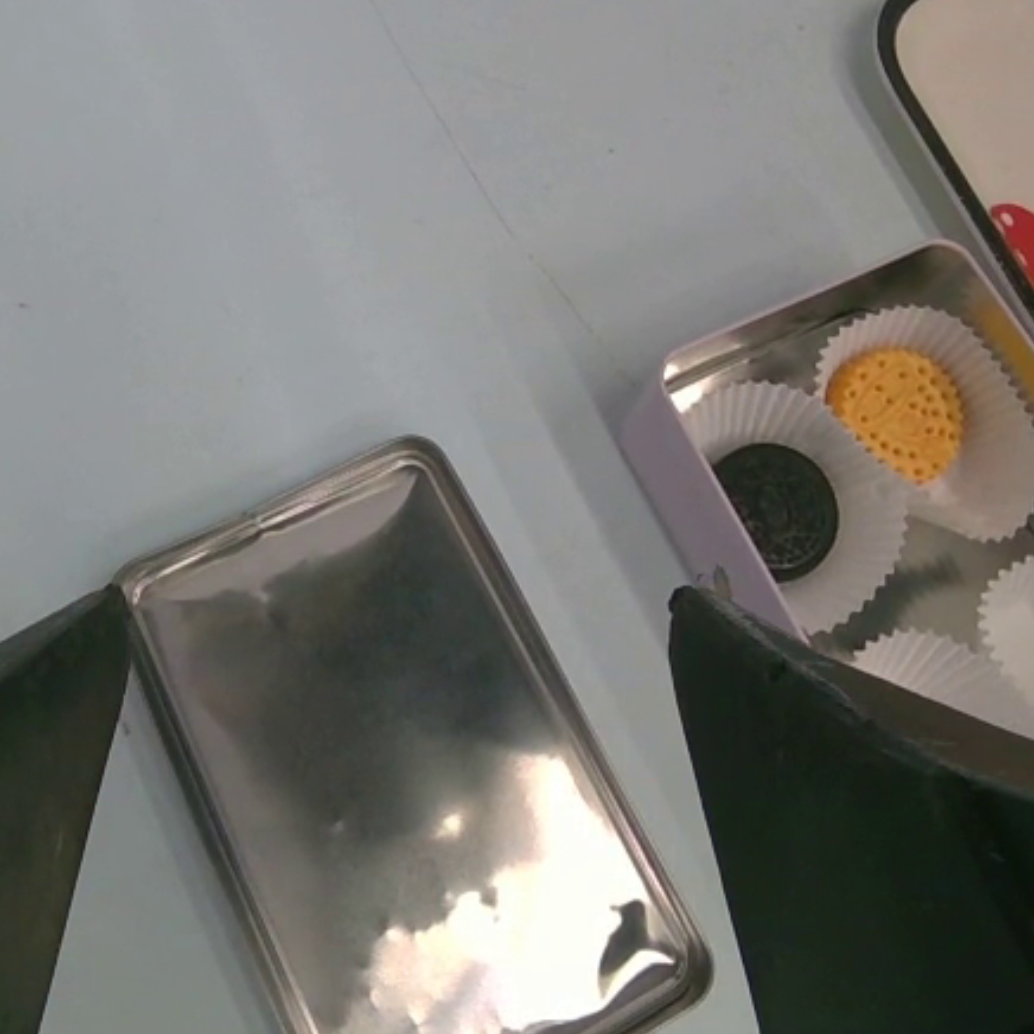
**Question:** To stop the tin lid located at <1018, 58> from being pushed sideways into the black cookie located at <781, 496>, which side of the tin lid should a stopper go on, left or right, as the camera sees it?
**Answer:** left

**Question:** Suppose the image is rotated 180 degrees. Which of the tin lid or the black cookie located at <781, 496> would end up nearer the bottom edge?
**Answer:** the tin lid

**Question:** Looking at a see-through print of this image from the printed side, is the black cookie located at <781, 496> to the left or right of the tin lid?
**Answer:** left

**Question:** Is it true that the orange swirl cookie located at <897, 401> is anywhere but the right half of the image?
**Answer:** no

